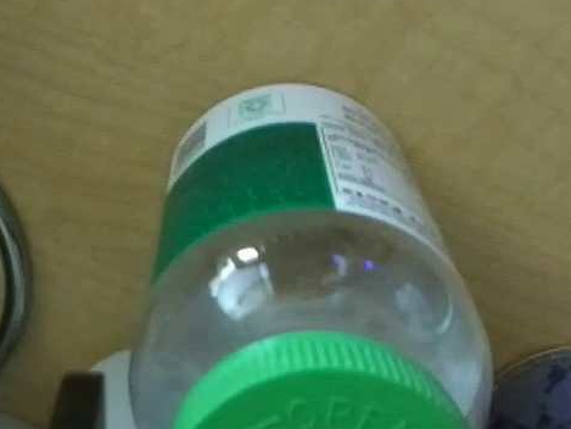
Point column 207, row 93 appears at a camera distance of 0.290 m.
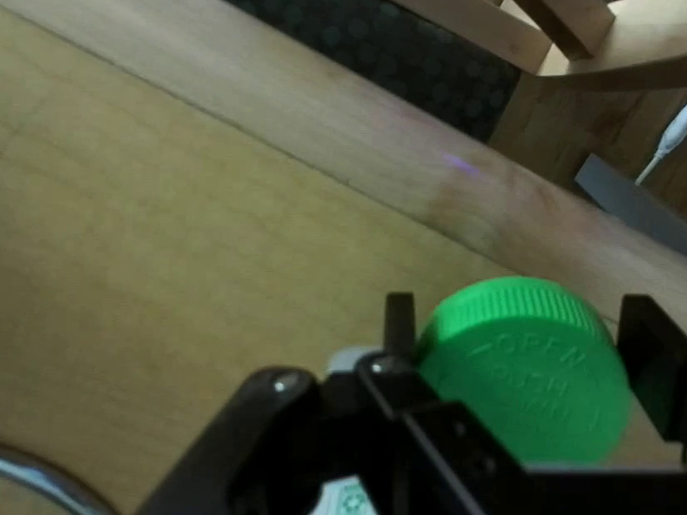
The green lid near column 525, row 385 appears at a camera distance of 0.152 m.
